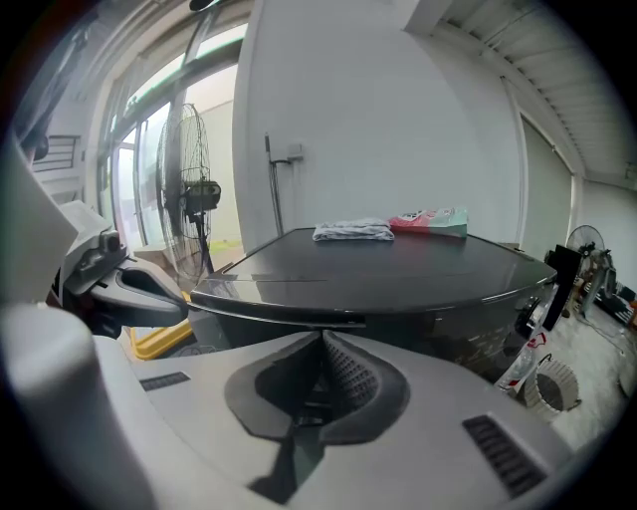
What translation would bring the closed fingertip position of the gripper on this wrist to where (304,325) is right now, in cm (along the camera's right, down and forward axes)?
(-1.0, 0.8, 1.8)

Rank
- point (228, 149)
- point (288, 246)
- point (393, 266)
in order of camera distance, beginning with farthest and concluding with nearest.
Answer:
1. point (228, 149)
2. point (288, 246)
3. point (393, 266)

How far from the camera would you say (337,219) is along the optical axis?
84.4cm

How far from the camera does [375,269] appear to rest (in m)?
0.180

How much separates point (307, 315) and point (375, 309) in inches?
2.34

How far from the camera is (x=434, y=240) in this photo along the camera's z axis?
11.65 inches

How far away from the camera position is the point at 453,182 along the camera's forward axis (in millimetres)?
759

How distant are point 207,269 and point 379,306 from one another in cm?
94.7

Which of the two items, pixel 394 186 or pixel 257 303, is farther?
pixel 394 186

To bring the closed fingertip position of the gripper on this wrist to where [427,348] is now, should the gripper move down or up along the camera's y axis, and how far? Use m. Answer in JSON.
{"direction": "down", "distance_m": 0.036}

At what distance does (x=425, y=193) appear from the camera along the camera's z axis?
2.588ft

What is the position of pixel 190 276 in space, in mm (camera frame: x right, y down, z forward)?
(-865, 134, 788)

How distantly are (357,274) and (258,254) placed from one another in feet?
0.646

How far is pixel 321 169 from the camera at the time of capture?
760mm

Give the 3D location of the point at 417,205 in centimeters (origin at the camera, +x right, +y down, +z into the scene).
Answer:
(57.9, -30.9, 81.2)

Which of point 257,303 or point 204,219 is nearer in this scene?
point 257,303

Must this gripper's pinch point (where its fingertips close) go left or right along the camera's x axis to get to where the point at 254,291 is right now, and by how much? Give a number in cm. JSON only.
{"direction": "left", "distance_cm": 6.6}

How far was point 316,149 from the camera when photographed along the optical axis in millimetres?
724

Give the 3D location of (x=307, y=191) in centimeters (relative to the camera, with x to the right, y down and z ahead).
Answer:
(-9.1, -35.9, 80.0)

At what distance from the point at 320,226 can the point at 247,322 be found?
33.2 cm

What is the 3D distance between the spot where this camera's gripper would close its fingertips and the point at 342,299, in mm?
39

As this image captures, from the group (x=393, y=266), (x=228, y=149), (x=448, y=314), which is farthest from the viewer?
(x=228, y=149)

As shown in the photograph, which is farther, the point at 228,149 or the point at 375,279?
the point at 228,149

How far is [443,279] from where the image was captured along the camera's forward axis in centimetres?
14.3

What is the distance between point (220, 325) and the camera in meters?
0.139

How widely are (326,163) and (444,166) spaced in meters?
0.765

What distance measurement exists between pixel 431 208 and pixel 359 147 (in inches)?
22.83
